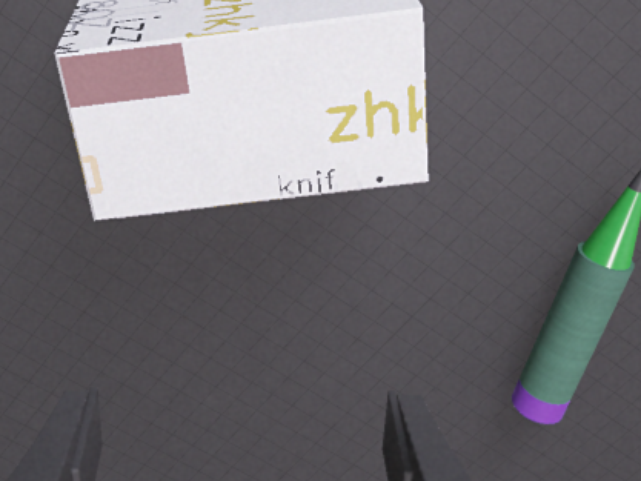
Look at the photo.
Along the viewing direction, how far away is the marker at (581, 309) in centimeters? Answer: The camera is 28.6 cm from the marker at (581, 309).
What's the spatial distance between point (263, 294) and the marker at (581, 309) in centimeters? Answer: It comes to 9.5 cm.
How far does point (116, 395) lie from the point of view of this shot in centimeters? Answer: 30.9 cm, roughly.
